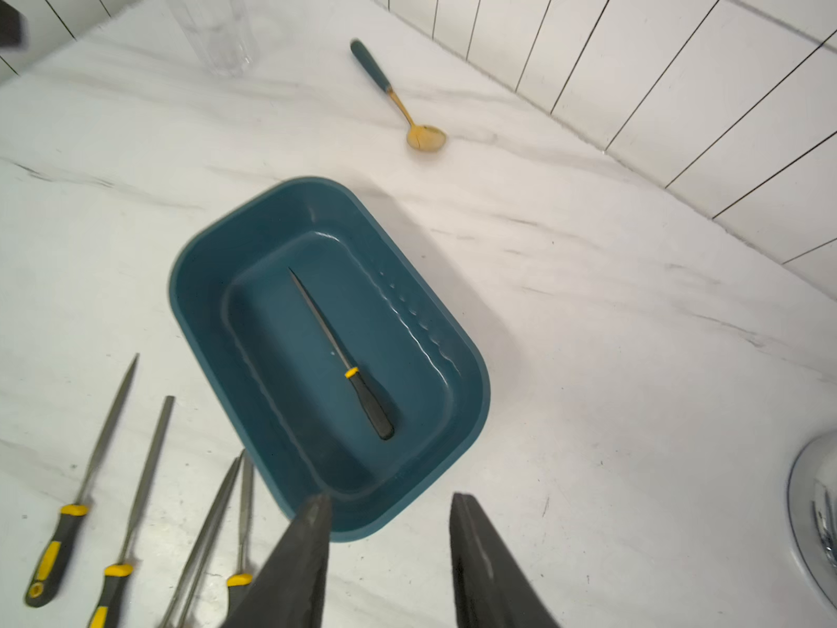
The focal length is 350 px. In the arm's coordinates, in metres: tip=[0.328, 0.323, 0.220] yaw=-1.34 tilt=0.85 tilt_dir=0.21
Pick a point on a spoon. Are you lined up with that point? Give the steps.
Spoon: pixel (426, 138)
Going straight down, the gripper lands at: (388, 485)
Offset right in the picture ≈ 0.037 m
Offset up in the picture ≈ 0.326 m
Picture right, in the arm's axes = (cos(yaw), sin(yaw)) = (cos(-1.34), sin(-1.34)) = (0.229, -0.973)
Picture up, in the arm's axes = (-sin(yaw), cos(yaw)) = (0.973, 0.229)
Move = offset right × picture right + offset up × picture up = 0.037 × (0.229, -0.973) + 0.326 × (0.973, 0.229) = (0.326, 0.039) m
Goal = tip + move = (0.328, 0.323) + (0.326, 0.039) = (0.654, 0.362) m
Distance to move = √(0.326² + 0.039²) = 0.328 m
Lined up (within 0.02 m)? 0.328 ≥ 0.02, so no
